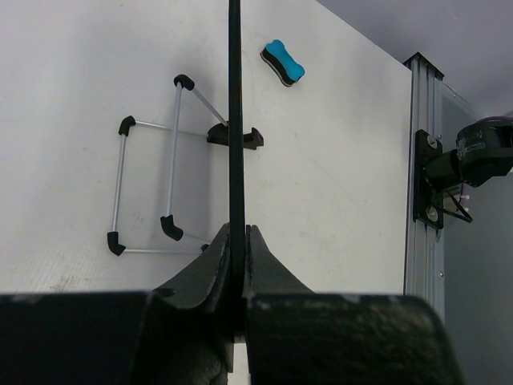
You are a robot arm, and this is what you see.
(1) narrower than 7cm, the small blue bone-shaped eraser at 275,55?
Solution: Yep
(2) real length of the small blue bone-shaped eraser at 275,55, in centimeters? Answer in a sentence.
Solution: Judging from the image, the small blue bone-shaped eraser at 275,55 is about 7.4cm long.
